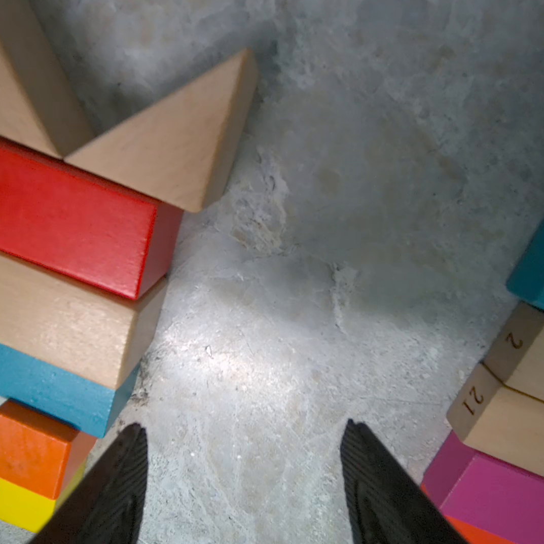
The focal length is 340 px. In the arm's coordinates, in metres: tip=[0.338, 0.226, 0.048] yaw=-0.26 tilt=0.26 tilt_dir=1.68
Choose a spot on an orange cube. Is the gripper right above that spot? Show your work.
Orange cube: pixel (36, 448)
Going straight down, the gripper lands at: (252, 382)
Error right in the image ≈ -0.076 m
Error up in the image ≈ -0.015 m
Image right, in the arm's axes = (cos(yaw), sin(yaw)) = (cos(-0.26), sin(-0.26)) = (0.966, -0.257)
Image up, in the arm's axes = (-sin(yaw), cos(yaw)) = (0.257, 0.966)
Move = error right * image right + error up * image up = -0.076 * (0.966, -0.257) + (-0.015) * (0.257, 0.966) = (-0.077, 0.005) m
New position = tip + move = (0.338, 0.226) + (-0.077, 0.005) = (0.261, 0.231) m
Length of the move = sqrt((-0.077)^2 + 0.005^2) = 0.077 m
Lined up (within 0.02 m)? 0.077 >= 0.02, so no
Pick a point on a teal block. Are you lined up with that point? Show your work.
Teal block: pixel (16, 376)
Going straight down, the gripper lands at: (252, 382)
Error right in the image ≈ -0.081 m
Error up in the image ≈ 0.010 m
Image right, in the arm's axes = (cos(yaw), sin(yaw)) = (cos(-0.26), sin(-0.26)) = (0.966, -0.257)
Image up, in the arm's axes = (-sin(yaw), cos(yaw)) = (0.257, 0.966)
Move = error right * image right + error up * image up = -0.081 * (0.966, -0.257) + 0.010 * (0.257, 0.966) = (-0.076, 0.030) m
New position = tip + move = (0.338, 0.226) + (-0.076, 0.030) = (0.262, 0.256) m
Length of the move = sqrt((-0.076)^2 + 0.030^2) = 0.082 m
Lined up (within 0.02 m)? 0.082 >= 0.02, so no
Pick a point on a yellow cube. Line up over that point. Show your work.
Yellow cube: pixel (26, 509)
Going straight down, the gripper lands at: (252, 382)
Error right in the image ≈ -0.087 m
Error up in the image ≈ -0.044 m
Image right, in the arm's axes = (cos(yaw), sin(yaw)) = (cos(-0.26), sin(-0.26)) = (0.966, -0.257)
Image up, in the arm's axes = (-sin(yaw), cos(yaw)) = (0.257, 0.966)
Move = error right * image right + error up * image up = -0.087 * (0.966, -0.257) + (-0.044) * (0.257, 0.966) = (-0.095, -0.020) m
New position = tip + move = (0.338, 0.226) + (-0.095, -0.020) = (0.243, 0.206) m
Length of the move = sqrt((-0.095)^2 + (-0.020)^2) = 0.097 m
Lined up before moving (within 0.02 m)? 0.097 >= 0.02, so no
